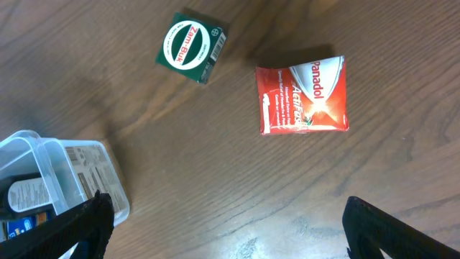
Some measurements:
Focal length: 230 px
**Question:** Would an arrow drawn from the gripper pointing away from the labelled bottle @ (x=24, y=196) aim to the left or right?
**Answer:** Right.

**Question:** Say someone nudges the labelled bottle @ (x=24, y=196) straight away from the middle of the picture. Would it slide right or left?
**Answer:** Left.

